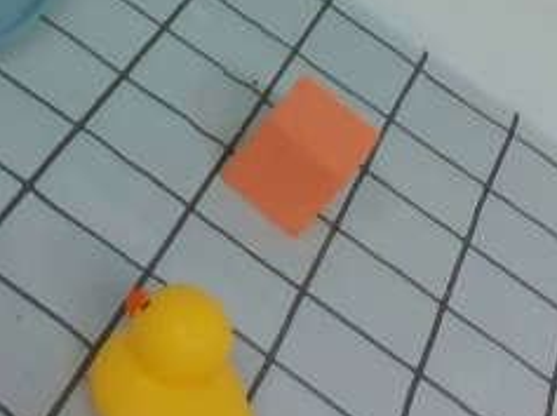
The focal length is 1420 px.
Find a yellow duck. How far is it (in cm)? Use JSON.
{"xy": [165, 391], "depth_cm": 39.7}
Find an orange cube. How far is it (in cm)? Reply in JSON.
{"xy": [313, 144], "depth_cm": 48.4}
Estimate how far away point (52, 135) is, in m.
0.48
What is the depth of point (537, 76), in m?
0.61
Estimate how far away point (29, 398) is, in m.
0.40
